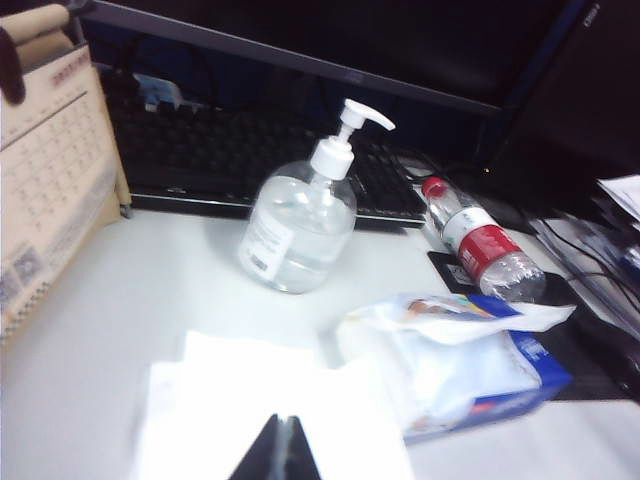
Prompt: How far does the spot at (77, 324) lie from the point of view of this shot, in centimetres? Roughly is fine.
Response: 30 centimetres

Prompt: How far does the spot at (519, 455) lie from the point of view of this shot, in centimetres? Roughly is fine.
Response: 36 centimetres

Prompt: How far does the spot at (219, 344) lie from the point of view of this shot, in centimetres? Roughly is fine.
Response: 33 centimetres

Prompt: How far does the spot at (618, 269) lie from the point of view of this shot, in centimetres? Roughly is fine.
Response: 65 centimetres

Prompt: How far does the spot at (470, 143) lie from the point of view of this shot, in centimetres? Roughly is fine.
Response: 88 centimetres

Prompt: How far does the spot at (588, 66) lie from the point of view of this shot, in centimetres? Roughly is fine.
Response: 63 centimetres

